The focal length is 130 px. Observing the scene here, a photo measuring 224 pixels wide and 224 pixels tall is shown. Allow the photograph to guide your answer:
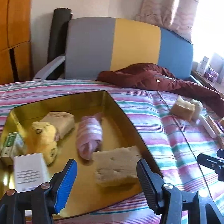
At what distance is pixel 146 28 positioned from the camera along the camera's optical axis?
0.840 metres

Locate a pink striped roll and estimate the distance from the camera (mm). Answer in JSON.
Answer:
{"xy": [90, 137], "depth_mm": 227}

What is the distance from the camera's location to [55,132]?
217 mm

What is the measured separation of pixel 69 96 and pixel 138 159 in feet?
0.769

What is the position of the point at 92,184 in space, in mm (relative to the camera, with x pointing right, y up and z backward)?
(-33, -127, -193)

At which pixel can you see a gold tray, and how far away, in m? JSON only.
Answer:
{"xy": [127, 125], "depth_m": 0.264}

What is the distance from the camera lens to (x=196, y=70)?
1.226m

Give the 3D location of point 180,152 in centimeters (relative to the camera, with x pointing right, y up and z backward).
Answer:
(17.5, -9.7, -27.3)

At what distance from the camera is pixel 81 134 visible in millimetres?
235

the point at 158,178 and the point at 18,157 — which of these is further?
the point at 18,157

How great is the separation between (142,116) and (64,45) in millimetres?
976

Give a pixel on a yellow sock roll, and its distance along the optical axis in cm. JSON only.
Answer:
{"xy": [45, 140], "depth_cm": 18.8}

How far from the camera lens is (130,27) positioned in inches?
32.89

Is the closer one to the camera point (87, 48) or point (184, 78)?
point (87, 48)

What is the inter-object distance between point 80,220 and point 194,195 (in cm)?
17.1

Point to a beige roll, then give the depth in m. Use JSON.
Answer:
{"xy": [60, 120], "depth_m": 0.257}

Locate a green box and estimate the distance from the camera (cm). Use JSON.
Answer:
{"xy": [9, 146], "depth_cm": 18.3}

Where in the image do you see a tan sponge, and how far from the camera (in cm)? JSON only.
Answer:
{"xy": [115, 172], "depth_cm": 17.0}

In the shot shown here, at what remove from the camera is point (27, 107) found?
0.921 ft

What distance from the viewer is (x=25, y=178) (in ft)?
0.417

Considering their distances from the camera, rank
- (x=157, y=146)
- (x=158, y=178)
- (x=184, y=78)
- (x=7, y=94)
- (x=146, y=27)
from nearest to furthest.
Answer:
1. (x=158, y=178)
2. (x=157, y=146)
3. (x=7, y=94)
4. (x=146, y=27)
5. (x=184, y=78)

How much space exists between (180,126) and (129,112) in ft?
0.546

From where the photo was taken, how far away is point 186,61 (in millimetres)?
950
